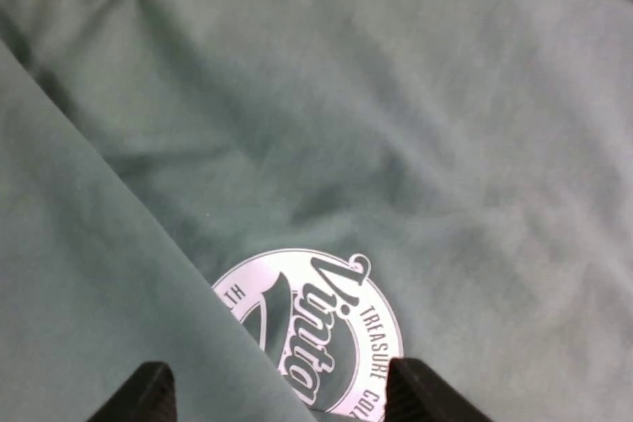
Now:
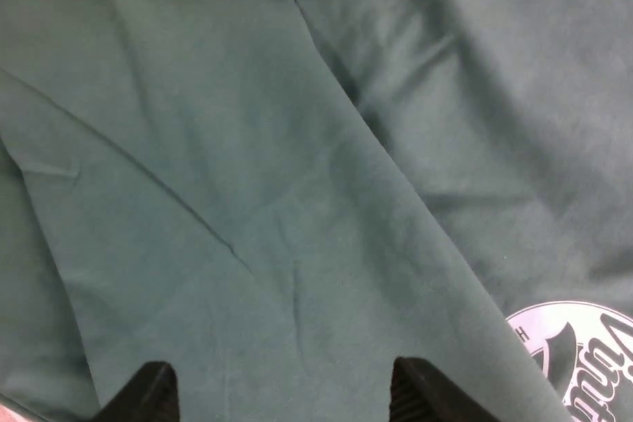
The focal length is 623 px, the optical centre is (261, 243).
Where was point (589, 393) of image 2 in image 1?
[307, 339]
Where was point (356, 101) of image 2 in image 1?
[27, 60]
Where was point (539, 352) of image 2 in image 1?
[256, 306]
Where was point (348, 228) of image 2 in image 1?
[33, 206]
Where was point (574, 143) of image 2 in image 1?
[263, 84]
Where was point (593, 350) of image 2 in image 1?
[307, 296]
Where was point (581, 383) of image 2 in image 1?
[298, 331]
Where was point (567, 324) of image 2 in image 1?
[280, 274]
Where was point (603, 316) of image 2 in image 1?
[312, 259]
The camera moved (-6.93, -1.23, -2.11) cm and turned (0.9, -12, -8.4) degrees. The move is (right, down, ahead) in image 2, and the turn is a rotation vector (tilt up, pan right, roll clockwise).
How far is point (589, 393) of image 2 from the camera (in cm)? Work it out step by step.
Match in image 1: (307, 339)
Lens distortion: small
Without the rotation = (307, 339) rotated by (-0.9, 12, 8.4) degrees = (426, 368)
Shift in x = 426 - 589 = -163 px
Pixels from centre = 426 - 261 = 165 px
Depth = (focal length · move right - pixels from centre · move ahead) / shift = (623 · (-6.93) - 165 · (-2.11)) / (-163) = (-4317.39 - (-348.15)) / (-163) = -3969.24 / (-163) = 24.4 cm
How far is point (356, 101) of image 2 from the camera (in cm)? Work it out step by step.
Match in image 1: (27, 60)
Lens distortion: small
Without the rotation = (27, 60) rotated by (-0.9, 12, 8.4) degrees = (194, 58)
Shift in x = 194 - 356 = -162 px
Pixels from centre = 194 - 261 = -67 px
Depth = (focal length · move right - pixels from centre · move ahead) / shift = (623 · (-6.93) - (-67) · (-2.11)) / (-162) = (-4317.39 - 141.37) / (-162) = -4458.76 / (-162) = 27.5 cm
